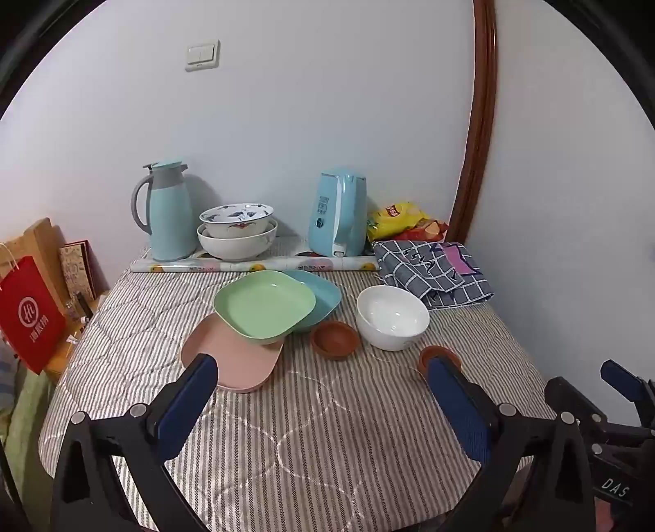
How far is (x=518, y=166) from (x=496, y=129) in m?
0.152

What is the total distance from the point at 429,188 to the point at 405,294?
1.506ft

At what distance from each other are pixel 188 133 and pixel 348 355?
64.7 centimetres

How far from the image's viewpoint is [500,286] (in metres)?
0.603

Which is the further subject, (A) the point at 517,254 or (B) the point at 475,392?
(A) the point at 517,254

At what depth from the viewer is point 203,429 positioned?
0.808 ft

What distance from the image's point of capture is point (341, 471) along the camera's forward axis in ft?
0.745

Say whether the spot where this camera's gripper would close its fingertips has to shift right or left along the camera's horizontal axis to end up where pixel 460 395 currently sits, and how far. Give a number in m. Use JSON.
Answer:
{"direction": "right", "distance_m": 0.051}

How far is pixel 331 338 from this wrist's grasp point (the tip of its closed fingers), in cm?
26.3

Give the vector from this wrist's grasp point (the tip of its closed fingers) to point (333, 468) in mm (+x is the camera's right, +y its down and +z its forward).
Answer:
(11, 174, 100)

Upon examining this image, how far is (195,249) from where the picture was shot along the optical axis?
1.946 feet

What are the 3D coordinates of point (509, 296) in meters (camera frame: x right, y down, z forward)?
(0.521, 0.033, 0.567)

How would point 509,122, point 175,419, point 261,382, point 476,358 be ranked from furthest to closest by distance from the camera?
point 509,122
point 476,358
point 261,382
point 175,419

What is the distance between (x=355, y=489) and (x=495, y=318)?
0.479 m

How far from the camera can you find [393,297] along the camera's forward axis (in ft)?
1.419

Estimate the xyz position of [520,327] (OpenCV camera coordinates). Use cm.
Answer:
(52.9, 11.6, 51.6)

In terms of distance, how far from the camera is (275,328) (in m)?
0.364

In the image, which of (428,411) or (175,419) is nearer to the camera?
(175,419)

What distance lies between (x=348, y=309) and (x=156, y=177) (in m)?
0.515

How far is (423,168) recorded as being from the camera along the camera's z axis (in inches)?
25.98

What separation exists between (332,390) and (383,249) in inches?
13.00

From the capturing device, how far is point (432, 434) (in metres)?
0.268

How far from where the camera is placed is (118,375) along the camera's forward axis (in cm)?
27.4

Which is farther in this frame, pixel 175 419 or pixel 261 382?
pixel 261 382

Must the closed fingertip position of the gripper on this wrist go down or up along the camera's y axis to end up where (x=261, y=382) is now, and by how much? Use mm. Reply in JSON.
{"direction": "down", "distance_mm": 88}

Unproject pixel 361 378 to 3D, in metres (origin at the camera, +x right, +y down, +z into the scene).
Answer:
(0.054, 0.135, 0.342)

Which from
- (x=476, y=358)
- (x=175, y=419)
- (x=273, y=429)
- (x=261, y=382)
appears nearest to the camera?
(x=175, y=419)
